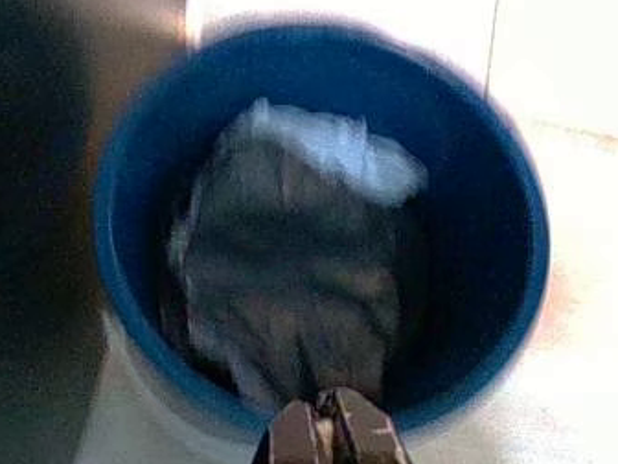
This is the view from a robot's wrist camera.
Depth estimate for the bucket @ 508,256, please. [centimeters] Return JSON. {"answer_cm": 54.1}
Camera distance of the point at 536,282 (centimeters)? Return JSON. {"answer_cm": 50.8}
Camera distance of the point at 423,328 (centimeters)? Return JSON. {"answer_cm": 62.0}
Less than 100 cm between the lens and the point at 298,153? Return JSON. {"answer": true}
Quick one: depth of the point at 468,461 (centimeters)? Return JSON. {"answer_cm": 70.1}
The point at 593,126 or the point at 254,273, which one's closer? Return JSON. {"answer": "point at 254,273"}
